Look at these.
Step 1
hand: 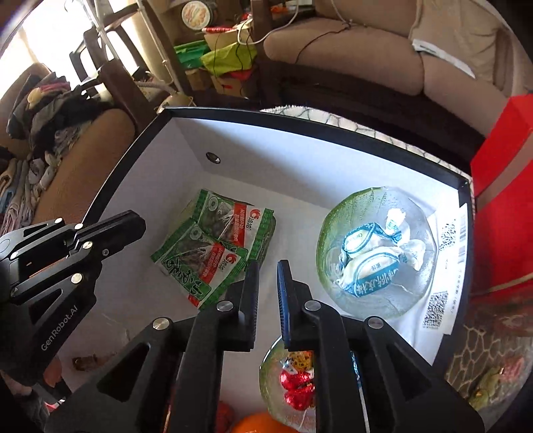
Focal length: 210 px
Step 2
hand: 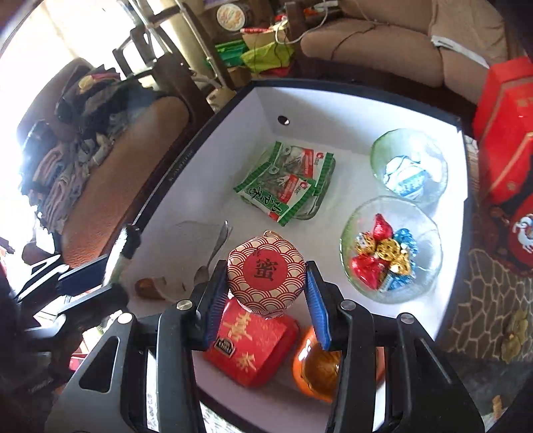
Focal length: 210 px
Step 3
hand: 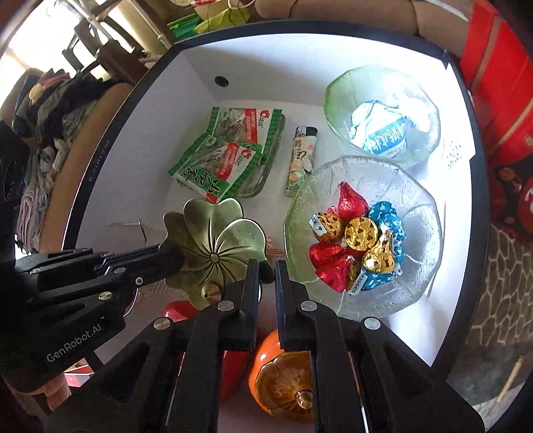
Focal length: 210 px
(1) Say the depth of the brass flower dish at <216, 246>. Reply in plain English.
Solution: Estimated at 13.6 cm.
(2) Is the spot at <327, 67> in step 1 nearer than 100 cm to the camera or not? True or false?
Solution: true
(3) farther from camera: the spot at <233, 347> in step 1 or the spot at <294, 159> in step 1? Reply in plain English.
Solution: The spot at <294, 159> in step 1 is further away.
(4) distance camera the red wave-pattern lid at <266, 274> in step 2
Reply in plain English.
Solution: It's about 10.5 cm away.
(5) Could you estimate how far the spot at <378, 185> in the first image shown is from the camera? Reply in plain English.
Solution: The spot at <378, 185> in the first image shown sits about 17.3 cm away.
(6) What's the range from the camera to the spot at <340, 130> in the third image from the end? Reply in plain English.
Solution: It's roughly 14.9 cm from the lens.
